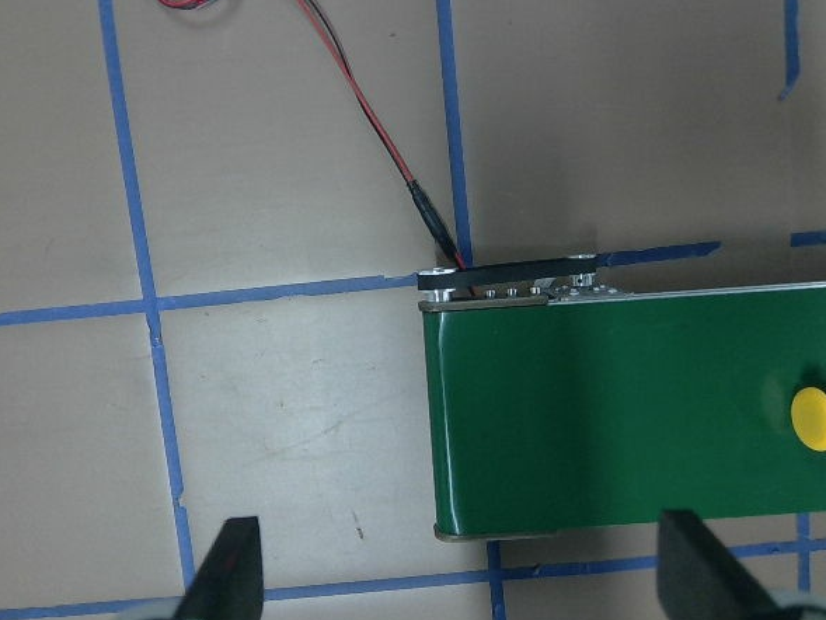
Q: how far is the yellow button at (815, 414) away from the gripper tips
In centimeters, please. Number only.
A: 34.8
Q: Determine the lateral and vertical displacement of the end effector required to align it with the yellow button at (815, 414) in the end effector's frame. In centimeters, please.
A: right: 24.6, down: 4.4
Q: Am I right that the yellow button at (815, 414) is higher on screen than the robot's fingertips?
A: yes
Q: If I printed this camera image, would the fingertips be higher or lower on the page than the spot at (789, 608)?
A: higher
